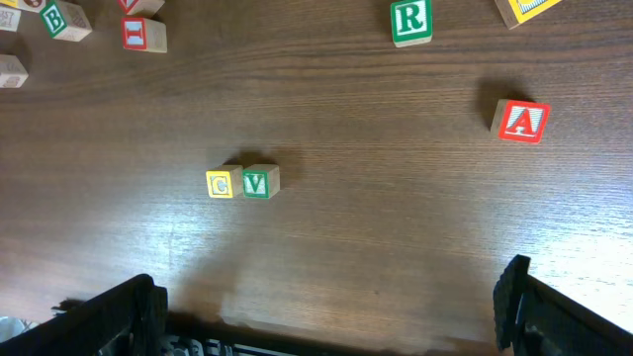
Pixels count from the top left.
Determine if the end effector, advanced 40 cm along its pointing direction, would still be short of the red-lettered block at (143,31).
Nope.

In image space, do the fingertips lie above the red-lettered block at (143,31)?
Nope.

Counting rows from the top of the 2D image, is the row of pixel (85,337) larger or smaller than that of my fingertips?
Larger.

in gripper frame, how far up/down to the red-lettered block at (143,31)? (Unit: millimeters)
72 mm up.

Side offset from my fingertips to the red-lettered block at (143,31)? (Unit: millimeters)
176 mm to the left.

